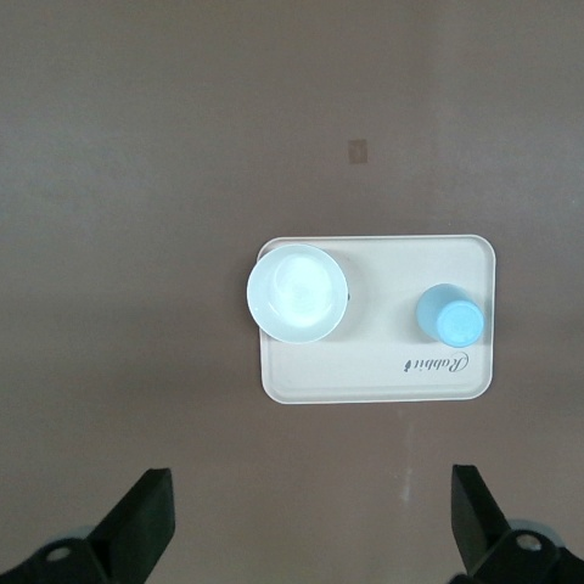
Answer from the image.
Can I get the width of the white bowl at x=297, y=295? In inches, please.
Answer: About 4.7 in.
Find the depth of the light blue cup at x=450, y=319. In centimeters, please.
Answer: About 53.5 cm from the camera.
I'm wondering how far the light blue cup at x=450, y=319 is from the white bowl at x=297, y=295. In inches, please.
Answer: Best guess: 7.5 in.
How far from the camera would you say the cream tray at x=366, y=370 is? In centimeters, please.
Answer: Depth: 62.8 cm.
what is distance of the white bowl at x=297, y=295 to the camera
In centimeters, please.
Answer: 59.5 cm or so.
